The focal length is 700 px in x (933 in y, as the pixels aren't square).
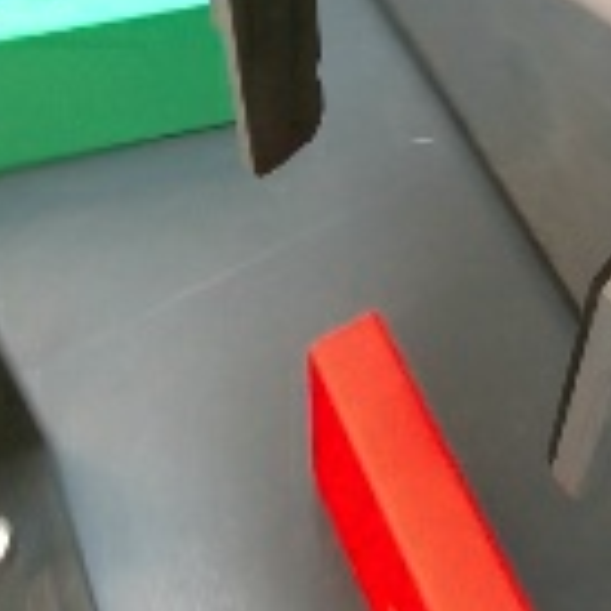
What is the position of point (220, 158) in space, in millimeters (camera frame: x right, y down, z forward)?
(-38, -50, 335)

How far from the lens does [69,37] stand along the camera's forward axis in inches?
11.95

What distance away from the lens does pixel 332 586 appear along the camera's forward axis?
237mm

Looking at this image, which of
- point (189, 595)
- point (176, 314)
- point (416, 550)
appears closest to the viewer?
point (416, 550)

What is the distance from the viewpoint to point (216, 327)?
291mm

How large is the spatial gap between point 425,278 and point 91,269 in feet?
0.464

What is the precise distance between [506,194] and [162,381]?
0.544ft

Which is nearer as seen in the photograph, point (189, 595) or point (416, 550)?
point (416, 550)

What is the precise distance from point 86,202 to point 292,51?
8.29 inches

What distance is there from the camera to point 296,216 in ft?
1.041

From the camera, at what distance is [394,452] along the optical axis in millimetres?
190

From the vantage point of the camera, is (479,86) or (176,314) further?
(479,86)

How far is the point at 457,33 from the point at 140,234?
0.542 ft

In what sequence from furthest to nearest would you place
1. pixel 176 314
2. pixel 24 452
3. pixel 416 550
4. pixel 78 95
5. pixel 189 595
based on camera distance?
pixel 78 95 > pixel 176 314 > pixel 24 452 > pixel 189 595 > pixel 416 550

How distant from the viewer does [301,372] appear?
0.915 feet

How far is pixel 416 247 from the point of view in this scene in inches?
12.09

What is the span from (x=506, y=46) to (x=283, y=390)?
15.9cm

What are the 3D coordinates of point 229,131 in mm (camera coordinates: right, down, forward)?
(-35, -61, 344)

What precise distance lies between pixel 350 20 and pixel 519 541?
0.761 ft

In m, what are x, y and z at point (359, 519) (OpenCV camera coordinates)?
(0.016, 0.049, 0.209)

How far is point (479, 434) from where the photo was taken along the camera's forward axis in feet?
0.860

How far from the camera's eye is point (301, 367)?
28.0 centimetres

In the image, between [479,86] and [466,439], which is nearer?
[466,439]
